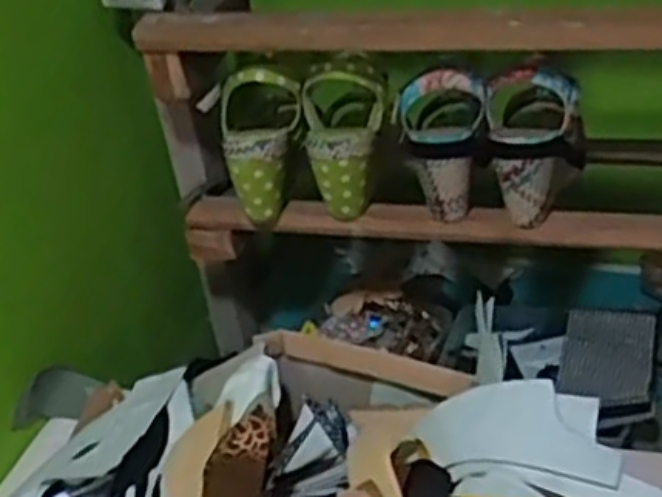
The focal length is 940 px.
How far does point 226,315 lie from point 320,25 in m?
0.441

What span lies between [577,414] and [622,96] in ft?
1.960

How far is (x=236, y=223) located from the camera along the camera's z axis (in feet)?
3.098

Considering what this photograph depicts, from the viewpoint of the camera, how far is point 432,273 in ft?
4.135

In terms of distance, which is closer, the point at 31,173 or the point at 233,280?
the point at 31,173

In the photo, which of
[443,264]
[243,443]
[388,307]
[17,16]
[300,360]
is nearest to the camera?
[243,443]

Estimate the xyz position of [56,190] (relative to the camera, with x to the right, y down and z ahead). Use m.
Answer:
(-0.277, -0.058, 0.961)

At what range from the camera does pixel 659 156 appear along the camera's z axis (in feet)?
3.206

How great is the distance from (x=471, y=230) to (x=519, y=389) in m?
0.273

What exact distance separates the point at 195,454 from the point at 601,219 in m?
0.417

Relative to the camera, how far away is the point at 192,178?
1.034m

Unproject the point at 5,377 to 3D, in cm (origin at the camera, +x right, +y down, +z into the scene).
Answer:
(-28.3, 11.2, 83.1)

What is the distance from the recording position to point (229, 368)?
0.759 metres

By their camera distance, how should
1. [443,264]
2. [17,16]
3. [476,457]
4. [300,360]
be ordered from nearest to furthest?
1. [476,457]
2. [300,360]
3. [17,16]
4. [443,264]

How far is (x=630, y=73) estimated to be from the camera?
3.416 ft

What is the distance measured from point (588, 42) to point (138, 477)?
495 millimetres

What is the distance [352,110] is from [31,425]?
0.460 metres

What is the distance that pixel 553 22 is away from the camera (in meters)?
0.761

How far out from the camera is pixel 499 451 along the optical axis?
2.008 ft

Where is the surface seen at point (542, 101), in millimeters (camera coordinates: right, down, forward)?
(217, -151, 960)

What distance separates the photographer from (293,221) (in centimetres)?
92.7

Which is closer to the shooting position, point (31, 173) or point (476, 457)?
point (476, 457)

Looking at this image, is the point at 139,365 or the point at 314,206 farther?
the point at 139,365
